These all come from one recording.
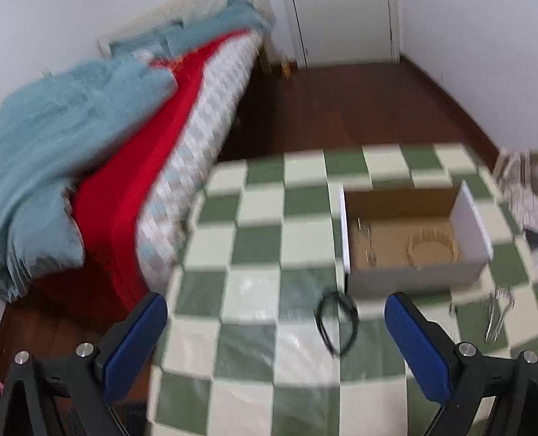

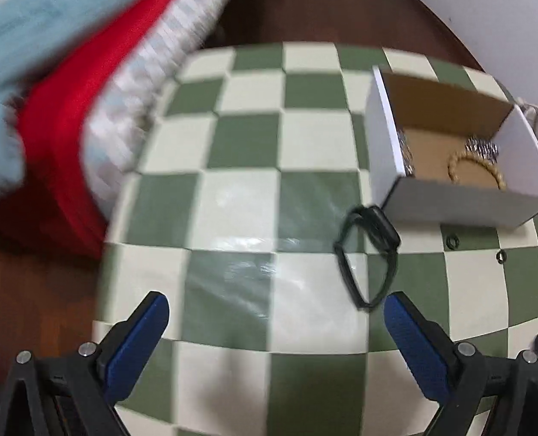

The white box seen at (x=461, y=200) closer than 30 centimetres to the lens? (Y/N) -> Y
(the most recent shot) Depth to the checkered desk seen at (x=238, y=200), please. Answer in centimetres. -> Somewhere near 23.8 centimetres.
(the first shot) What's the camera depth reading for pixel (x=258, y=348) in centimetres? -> About 29.4 centimetres from the camera.
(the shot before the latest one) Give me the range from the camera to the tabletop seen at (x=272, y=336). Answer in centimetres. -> 30.0 centimetres or so.
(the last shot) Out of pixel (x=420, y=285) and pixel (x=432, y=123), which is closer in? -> I'd say pixel (x=420, y=285).
